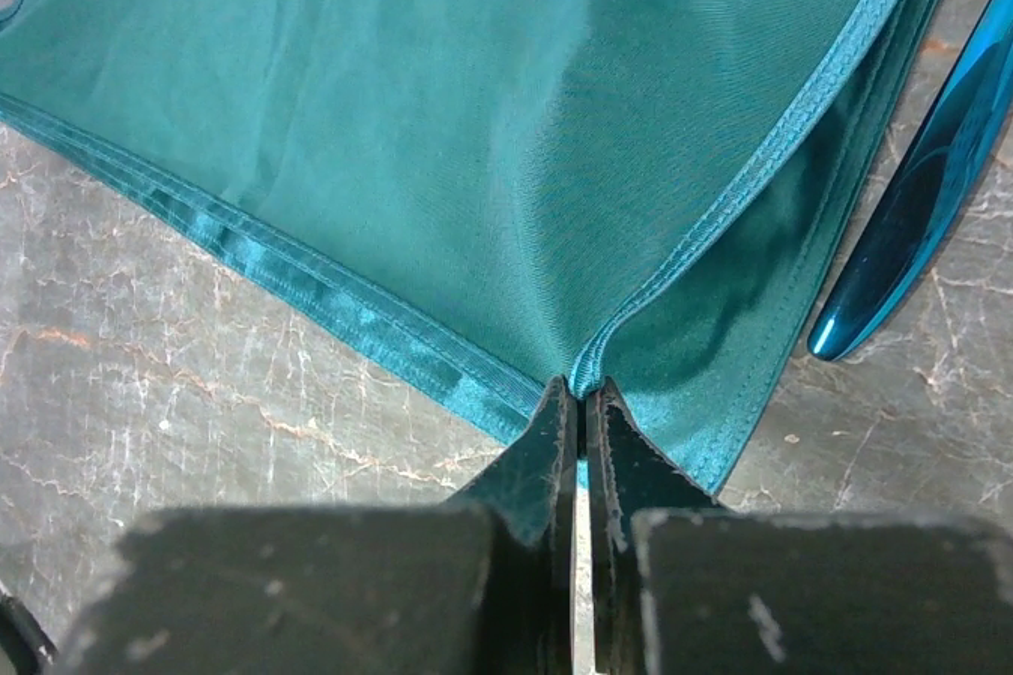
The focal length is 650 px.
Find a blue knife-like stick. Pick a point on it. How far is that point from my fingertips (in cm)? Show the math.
Where the fingertips would meet: at (585, 389), depth ~ 15.0 cm
Blue knife-like stick: at (937, 164), depth ~ 15.9 cm
Forward = object depth - fingertip depth = 15.9 - 15.0 = 0.9 cm
Right of the fingertips ~ 8.7 cm
Down from the fingertips ~ -5.4 cm
Total distance = sqrt(forward**2 + right**2 + down**2) = sqrt(0.9**2 + 8.7**2 + (-5.4)**2) = 10.3 cm
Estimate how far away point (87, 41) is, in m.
0.35
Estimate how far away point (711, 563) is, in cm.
3.3
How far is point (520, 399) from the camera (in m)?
0.22
